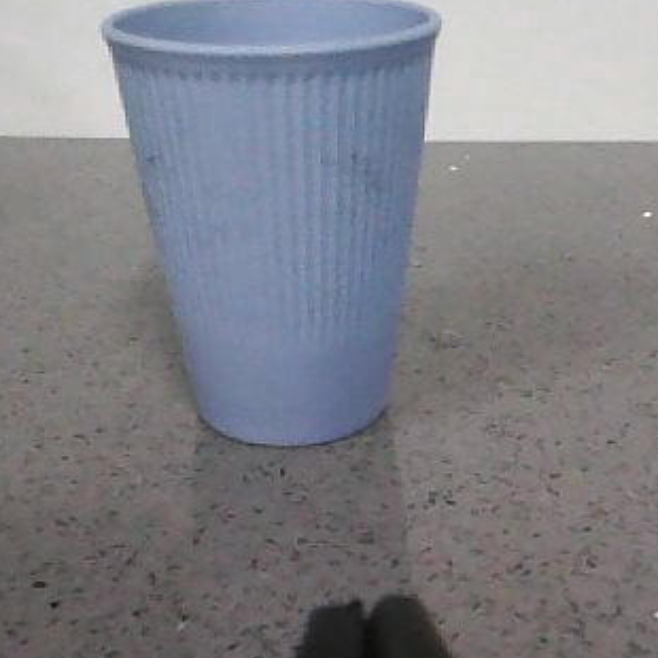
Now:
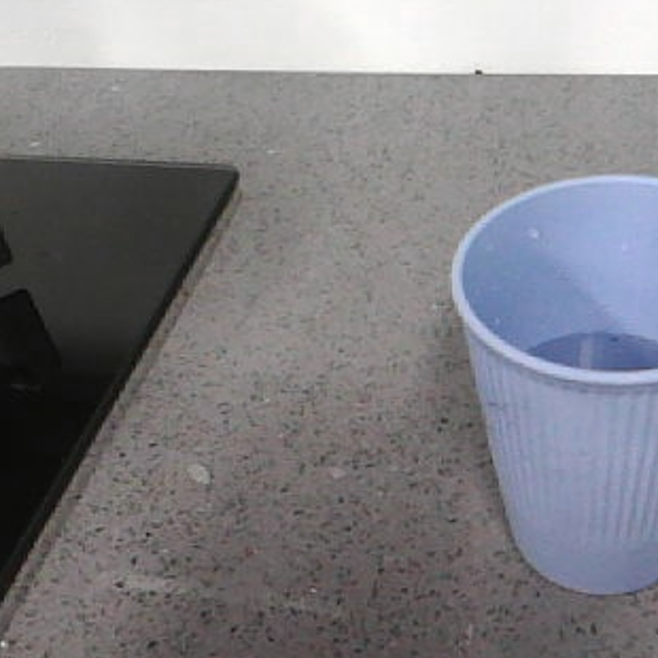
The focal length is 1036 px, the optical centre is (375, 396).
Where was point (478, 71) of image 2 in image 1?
hidden
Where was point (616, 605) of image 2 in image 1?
[309, 453]
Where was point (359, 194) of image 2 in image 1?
[65, 203]
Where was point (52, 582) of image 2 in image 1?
out of view
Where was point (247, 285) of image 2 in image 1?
out of view
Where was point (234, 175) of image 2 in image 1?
out of view
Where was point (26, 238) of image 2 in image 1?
out of view
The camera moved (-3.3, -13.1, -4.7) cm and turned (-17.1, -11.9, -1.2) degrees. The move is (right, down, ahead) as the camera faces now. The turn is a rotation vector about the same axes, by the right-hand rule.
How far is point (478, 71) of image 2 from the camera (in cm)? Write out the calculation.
Match in image 1: hidden, so can't triangulate
Estimated depth ~ 55.3 cm
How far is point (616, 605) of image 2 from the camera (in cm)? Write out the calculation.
Match in image 1: (309, 453)
Lens distortion: small
Corrected for the turn = (309, 453) rotated by (17.1, 11.9, 1.2) degrees = (530, 138)
Shift in y = 138 - 605 = -467 px
Pixels from centre = 138 - 396 = -258 px
Depth = (focal length * move down - pixels from centre * move ahead) / shift = (1036 * (-13.1) - (-258) * (-4.7)) / (-467) = (-13571.6 - 1212.6) / (-467) = -14784.2 / (-467) = 31.7 cm
